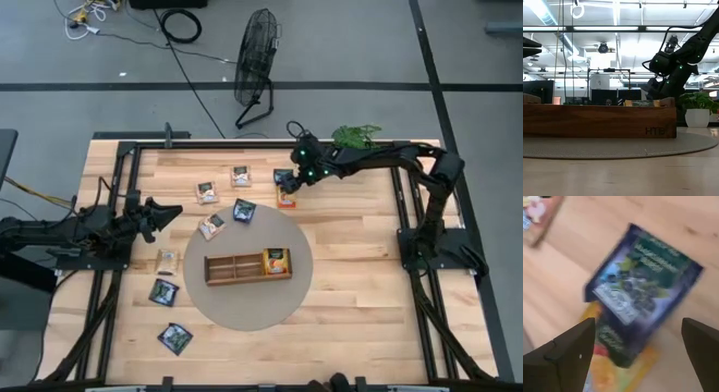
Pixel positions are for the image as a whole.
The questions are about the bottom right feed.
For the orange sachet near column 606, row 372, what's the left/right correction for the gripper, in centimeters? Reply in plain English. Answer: Lining my fingers up with the orange sachet near column 606, row 372 takes a sideways move of 2.3 cm to the left.
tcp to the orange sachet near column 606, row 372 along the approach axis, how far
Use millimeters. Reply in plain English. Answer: To be level with the orange sachet near column 606, row 372, the gripper must still advance 5 mm.
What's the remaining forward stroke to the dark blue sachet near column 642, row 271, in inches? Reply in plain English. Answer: The forward offset of the dark blue sachet near column 642, row 271 from the gripper's fingertips along the tool axis is 1.2 in.
